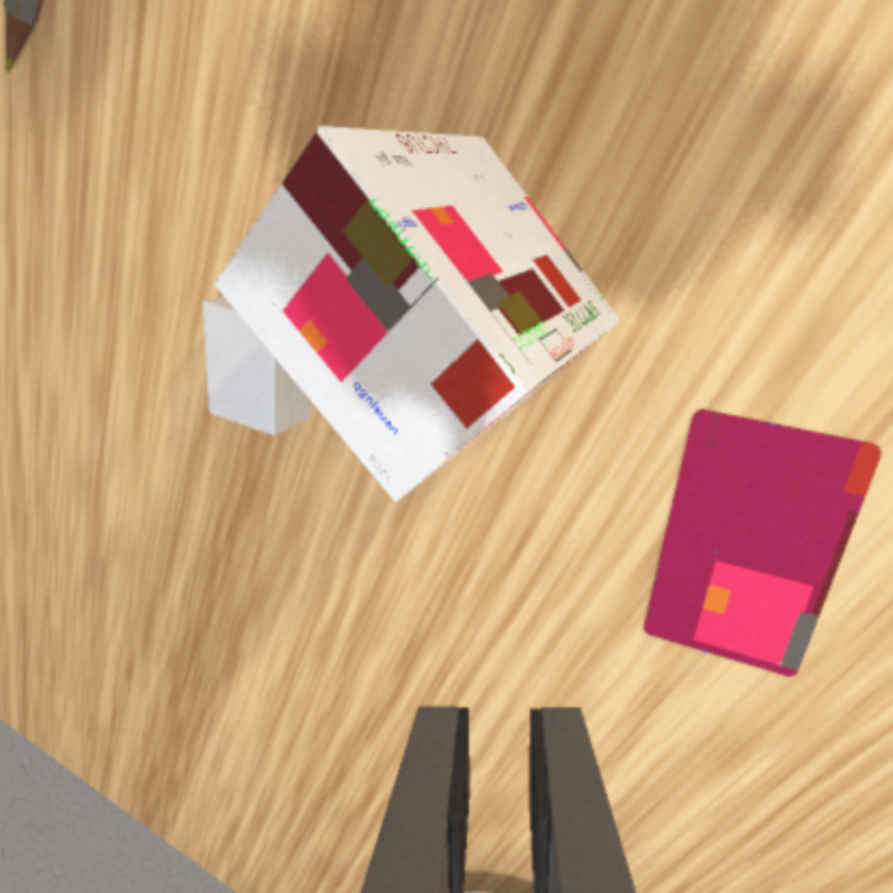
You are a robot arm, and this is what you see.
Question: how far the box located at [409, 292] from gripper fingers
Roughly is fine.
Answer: ~97 millimeters

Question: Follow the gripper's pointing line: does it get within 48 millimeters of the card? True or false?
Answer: false

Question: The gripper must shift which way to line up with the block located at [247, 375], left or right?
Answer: left

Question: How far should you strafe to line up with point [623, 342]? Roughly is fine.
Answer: 37 millimeters to the right

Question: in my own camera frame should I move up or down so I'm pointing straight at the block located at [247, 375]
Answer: up

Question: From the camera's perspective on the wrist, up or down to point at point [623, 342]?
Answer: up

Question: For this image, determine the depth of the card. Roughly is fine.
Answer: ~228 millimeters

